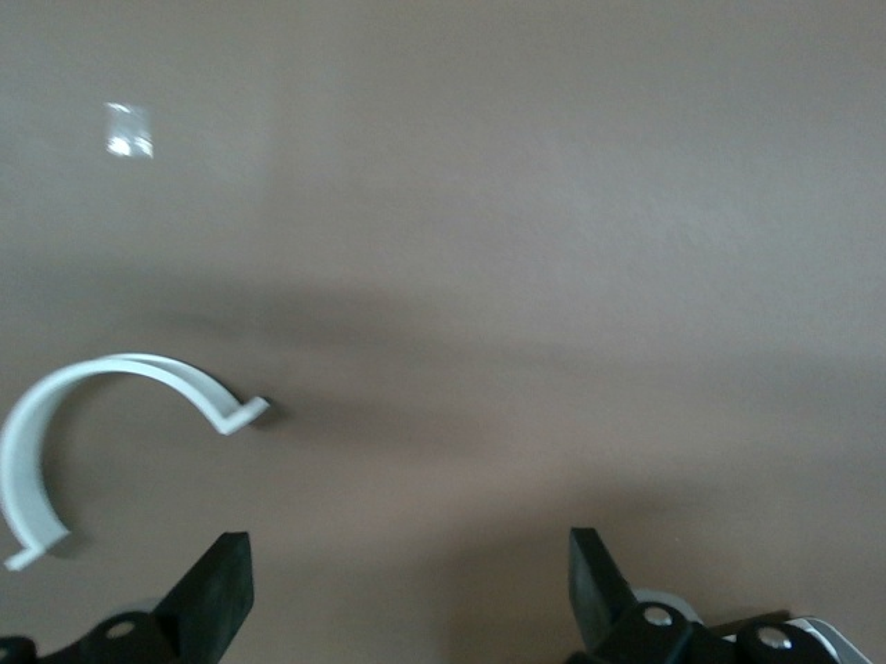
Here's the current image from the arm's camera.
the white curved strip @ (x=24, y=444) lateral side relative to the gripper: Left
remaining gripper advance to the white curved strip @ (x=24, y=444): 0.184 m
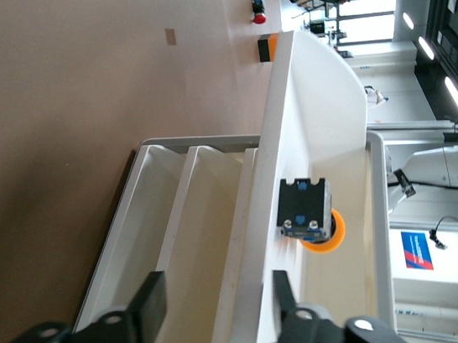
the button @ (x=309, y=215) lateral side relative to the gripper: Right
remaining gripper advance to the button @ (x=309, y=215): 0.043 m
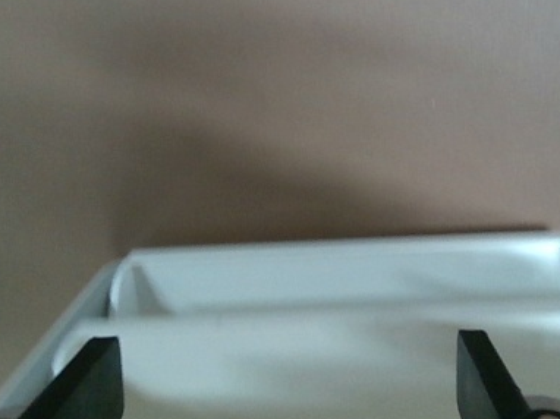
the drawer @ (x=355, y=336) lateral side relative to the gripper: Right
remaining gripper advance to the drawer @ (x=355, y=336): 0.092 m
